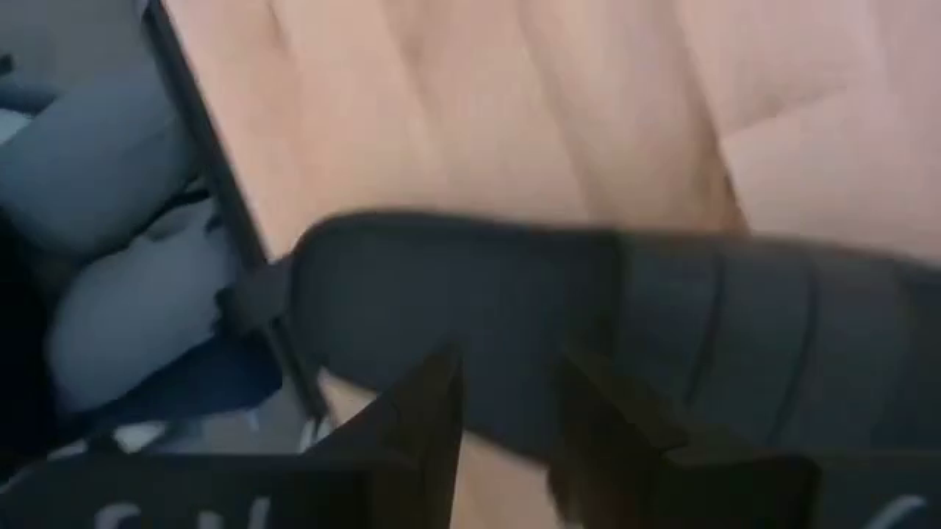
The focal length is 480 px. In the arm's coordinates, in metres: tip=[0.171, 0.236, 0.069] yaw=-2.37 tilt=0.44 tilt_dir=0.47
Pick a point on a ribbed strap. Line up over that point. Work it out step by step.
Ribbed strap: pixel (794, 338)
Going straight down, the gripper lands at: (565, 293)
Error right in the picture ≈ 0.064 m
Error up in the picture ≈ -0.005 m
Picture right, in the arm's axes = (cos(yaw), sin(yaw)) = (cos(-2.37), sin(-2.37)) = (-0.717, -0.697)
Picture up, in the arm's axes = (-sin(yaw), cos(yaw)) = (0.697, -0.717)
Move = error right × picture right + error up × picture up = 0.064 × (-0.717, -0.697) + (-0.005) × (0.697, -0.717) = (-0.049, -0.041) m
Target = tip + move = (0.171, 0.236) + (-0.049, -0.041) = (0.122, 0.195) m
Length of the move = √((-0.049)² + (-0.041)²) = 0.064 m
Lined up before the move (within 0.02 m)? 0.064 ≥ 0.02, so no
